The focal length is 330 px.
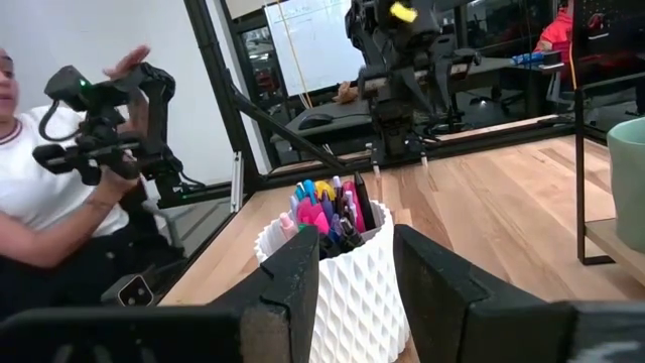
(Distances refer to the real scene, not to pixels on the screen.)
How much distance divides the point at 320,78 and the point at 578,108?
244.3cm

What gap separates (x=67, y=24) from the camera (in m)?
2.271

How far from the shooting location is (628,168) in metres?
0.252

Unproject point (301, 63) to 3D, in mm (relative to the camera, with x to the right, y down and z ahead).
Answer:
(-213, -935, 2569)

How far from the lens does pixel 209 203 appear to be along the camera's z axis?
840 mm

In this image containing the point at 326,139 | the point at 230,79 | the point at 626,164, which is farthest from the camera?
the point at 326,139

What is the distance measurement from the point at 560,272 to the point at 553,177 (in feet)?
0.807

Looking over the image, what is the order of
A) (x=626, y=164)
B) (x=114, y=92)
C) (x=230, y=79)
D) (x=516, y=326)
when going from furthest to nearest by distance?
(x=230, y=79) → (x=114, y=92) → (x=626, y=164) → (x=516, y=326)

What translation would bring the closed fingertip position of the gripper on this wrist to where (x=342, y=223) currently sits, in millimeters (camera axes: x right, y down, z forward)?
(-1, 11, 124)

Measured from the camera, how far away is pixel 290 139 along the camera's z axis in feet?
2.650

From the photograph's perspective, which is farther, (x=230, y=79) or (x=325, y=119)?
(x=325, y=119)

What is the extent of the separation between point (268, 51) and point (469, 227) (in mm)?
2547

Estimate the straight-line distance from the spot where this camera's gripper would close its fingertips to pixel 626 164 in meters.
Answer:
0.266

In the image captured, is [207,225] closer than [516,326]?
No

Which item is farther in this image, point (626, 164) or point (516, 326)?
point (626, 164)

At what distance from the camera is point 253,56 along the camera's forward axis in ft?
8.774

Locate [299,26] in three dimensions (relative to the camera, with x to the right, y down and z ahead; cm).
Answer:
(-22.0, -117.6, 247.0)

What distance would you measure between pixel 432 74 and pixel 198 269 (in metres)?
0.473

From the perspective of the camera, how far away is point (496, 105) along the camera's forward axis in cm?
329.9

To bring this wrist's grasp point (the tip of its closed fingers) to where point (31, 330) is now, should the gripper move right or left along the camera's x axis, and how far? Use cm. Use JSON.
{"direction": "left", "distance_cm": 4.2}

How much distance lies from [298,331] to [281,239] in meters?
0.246

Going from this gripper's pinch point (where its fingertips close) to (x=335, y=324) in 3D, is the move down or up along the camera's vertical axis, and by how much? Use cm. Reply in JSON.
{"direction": "down", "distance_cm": 8.9}

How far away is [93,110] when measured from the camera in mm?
653

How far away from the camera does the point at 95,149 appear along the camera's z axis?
623 mm

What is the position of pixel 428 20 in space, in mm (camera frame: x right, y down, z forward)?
(140, -227, 458)

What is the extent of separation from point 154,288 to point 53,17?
273.8 centimetres

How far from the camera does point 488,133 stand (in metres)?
0.757
